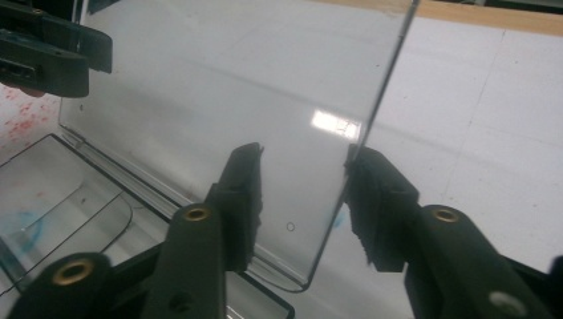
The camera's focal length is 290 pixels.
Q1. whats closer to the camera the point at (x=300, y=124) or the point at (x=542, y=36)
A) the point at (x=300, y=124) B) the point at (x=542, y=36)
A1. A

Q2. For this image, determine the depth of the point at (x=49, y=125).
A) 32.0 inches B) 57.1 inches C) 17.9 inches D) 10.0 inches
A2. D

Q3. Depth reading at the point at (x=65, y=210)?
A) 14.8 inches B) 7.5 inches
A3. B

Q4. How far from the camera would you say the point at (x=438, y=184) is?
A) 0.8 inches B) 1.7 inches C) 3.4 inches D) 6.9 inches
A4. D

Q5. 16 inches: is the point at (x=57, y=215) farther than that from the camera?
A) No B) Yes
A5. A

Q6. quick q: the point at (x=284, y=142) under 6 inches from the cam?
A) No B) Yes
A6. A

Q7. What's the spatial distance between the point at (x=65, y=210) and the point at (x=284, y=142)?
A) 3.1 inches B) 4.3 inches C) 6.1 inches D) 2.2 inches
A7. C

